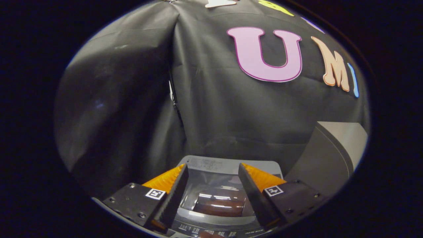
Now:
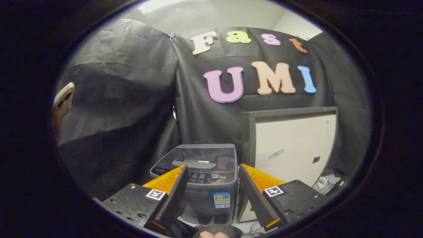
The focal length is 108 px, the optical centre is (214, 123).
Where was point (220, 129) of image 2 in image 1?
[249, 113]
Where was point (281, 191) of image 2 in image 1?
on the gripper
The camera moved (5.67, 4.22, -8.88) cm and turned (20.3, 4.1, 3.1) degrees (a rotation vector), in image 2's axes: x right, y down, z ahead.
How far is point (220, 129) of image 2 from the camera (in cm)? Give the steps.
In image 1: (249, 113)
Lens distortion: small
With the camera's turn undone = (249, 113) rotated by (-20.3, -4.1, -3.1) degrees = (242, 150)
Parallax in x = 242 − 220 = 22 px
Pixels from centre = 242 − 214 = 28 px
Depth = (focal length × move right − pixels from centre × move ahead) ÷ parallax = (108 × 5.67 − 28 × (-8.88)) ÷ 22 = (612.36 − (-248.64)) ÷ 22 = 861 ÷ 22 = 39.1 cm
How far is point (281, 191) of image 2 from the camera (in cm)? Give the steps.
In image 1: it moves with the camera, so can't triangulate
Estimated depth ≈ 5.5 cm
